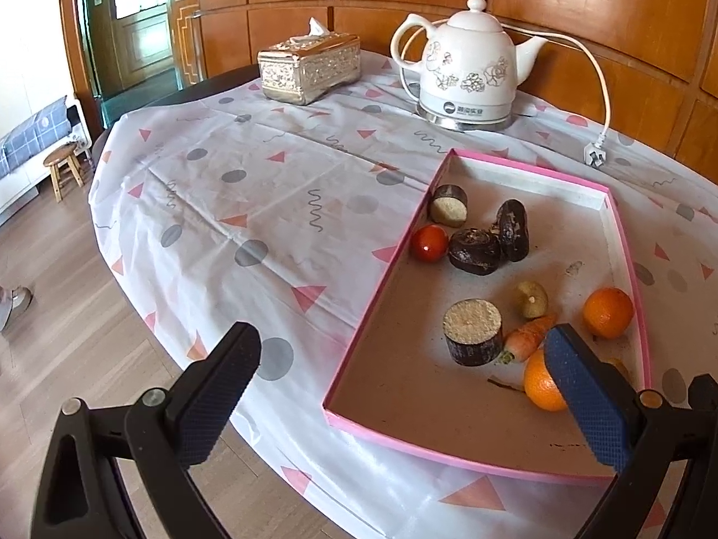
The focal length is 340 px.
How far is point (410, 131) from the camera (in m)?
0.457
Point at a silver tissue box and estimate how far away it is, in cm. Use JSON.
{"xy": [308, 66], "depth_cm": 50.7}
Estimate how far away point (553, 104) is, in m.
0.526
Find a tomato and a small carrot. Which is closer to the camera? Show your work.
Tomato: pixel (428, 241), depth ≈ 25.5 cm
Small carrot: pixel (528, 334), depth ≈ 19.6 cm
Depths: 19.6 < 25.5
Closer to the camera: small carrot
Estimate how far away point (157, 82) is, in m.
2.712
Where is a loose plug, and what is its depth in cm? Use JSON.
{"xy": [594, 156], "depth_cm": 41.7}
